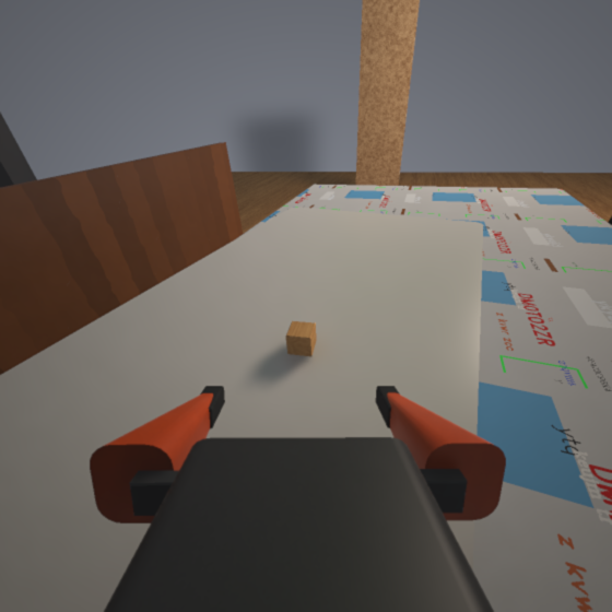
* **range to the block seen at (x=301, y=338):** 10.1 inches
* **point (x=610, y=326) camera range:** 11.0 inches
* **shallower of point (x=15, y=298) and point (x=83, y=407):** point (x=83, y=407)
